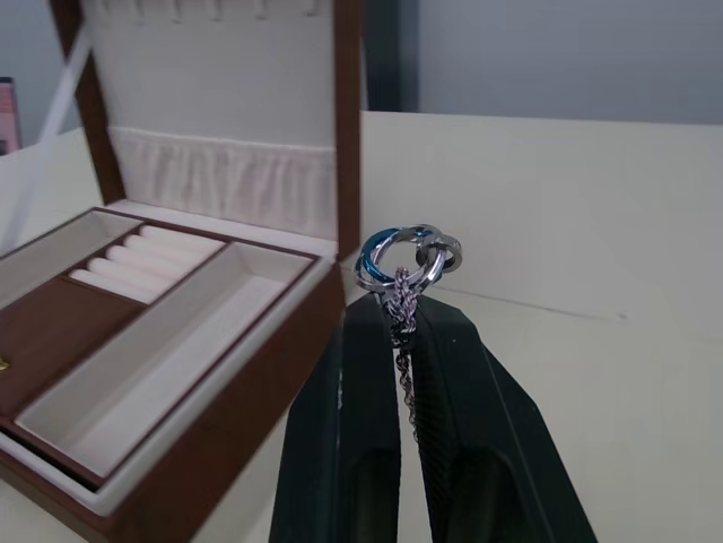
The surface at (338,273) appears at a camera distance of 265 millimeters.
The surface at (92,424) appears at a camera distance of 196 millimeters.
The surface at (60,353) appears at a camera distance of 206 millimeters.
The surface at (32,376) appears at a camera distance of 196 millimeters.
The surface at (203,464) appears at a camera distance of 189 millimeters.
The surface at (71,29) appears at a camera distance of 308 millimeters.
